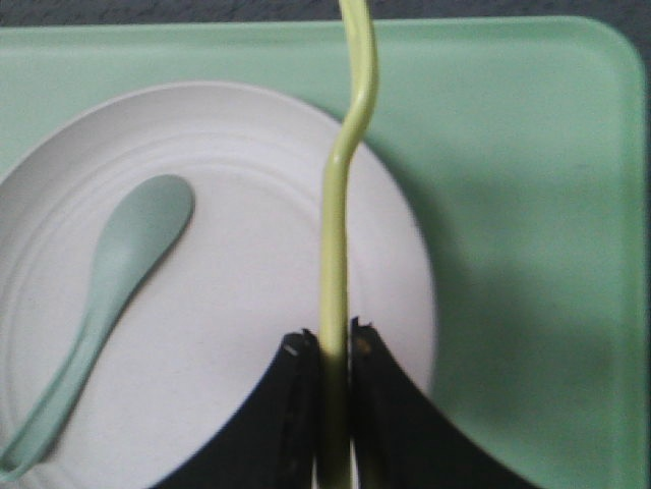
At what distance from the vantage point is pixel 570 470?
200 millimetres

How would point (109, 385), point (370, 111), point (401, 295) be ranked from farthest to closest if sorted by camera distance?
point (109, 385)
point (401, 295)
point (370, 111)

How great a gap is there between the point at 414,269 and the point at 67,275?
16.4 centimetres

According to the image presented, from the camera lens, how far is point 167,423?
0.223 meters

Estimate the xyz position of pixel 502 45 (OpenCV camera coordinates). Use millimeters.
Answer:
(87, -90, 244)

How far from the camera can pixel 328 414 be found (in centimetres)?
10.6

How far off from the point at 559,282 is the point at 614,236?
3.1 cm

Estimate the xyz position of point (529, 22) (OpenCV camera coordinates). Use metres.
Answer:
(0.097, -0.098, 0.237)

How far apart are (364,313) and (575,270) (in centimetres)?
9.2

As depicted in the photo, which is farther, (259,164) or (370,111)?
(259,164)

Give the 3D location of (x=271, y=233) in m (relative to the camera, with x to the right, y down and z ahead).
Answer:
(-0.024, 0.001, 0.236)

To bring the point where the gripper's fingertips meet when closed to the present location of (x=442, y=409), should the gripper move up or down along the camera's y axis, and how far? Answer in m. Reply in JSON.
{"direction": "down", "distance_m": 0.042}

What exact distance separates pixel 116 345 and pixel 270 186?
0.335 feet

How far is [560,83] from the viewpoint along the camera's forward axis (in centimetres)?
23.8

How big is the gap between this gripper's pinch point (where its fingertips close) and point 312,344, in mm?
15

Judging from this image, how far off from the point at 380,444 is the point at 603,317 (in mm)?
177

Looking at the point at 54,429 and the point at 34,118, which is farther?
the point at 34,118

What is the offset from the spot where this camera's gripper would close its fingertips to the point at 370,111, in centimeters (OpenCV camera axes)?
(0.9, -6.3, 1.1)

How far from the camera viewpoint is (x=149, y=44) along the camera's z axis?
0.268 m

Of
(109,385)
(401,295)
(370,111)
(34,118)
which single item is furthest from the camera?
(34,118)

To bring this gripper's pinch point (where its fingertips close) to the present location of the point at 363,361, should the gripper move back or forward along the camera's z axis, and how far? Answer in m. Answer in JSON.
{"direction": "back", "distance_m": 0.020}

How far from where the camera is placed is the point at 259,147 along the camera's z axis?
23.7cm

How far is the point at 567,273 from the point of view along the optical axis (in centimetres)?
21.8

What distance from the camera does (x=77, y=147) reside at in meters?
0.238

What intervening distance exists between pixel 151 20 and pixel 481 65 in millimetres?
180

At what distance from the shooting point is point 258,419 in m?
0.078

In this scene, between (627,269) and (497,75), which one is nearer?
(627,269)
